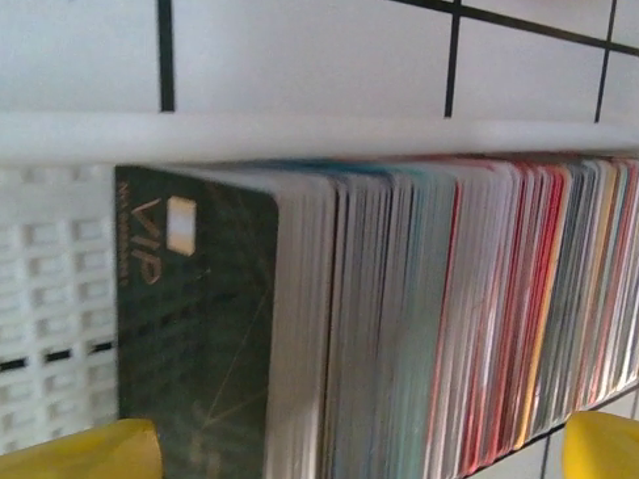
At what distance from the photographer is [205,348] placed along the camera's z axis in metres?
0.109

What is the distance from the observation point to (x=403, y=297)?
111 mm

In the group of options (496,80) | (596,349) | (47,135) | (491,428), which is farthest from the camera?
(496,80)

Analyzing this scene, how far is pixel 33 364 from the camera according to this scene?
12.4cm

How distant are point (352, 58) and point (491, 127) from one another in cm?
4.8

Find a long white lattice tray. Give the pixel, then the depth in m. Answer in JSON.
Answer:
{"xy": [4, 284], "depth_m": 0.118}

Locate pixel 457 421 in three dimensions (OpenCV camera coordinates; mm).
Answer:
(36, 47, 131)

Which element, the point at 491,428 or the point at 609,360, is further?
the point at 609,360

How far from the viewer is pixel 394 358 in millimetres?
114

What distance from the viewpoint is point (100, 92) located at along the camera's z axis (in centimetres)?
12.3

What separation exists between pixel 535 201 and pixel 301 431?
0.081 metres

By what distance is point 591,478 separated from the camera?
3.11 inches

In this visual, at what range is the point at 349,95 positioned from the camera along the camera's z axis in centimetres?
16.0

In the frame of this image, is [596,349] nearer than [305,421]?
No

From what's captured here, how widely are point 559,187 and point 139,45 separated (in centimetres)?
11.1

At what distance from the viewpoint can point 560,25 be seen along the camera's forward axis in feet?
0.685

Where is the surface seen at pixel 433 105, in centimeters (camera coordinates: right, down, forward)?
(4.0, -4.7, 18.0)

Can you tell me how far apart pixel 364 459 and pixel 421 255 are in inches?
1.89
